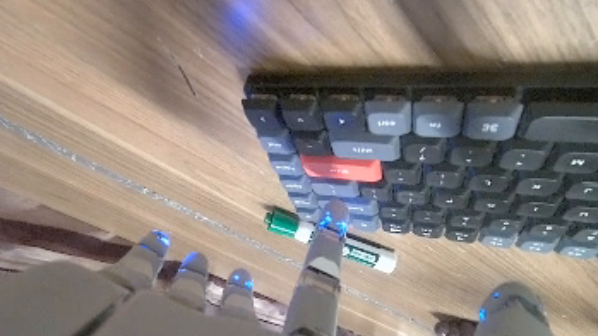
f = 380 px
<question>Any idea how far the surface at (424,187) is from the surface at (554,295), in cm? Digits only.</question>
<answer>23.5</answer>
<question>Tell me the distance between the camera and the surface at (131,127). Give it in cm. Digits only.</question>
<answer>26.0</answer>
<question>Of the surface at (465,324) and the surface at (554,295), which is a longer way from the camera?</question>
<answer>surface at (465,324)</answer>
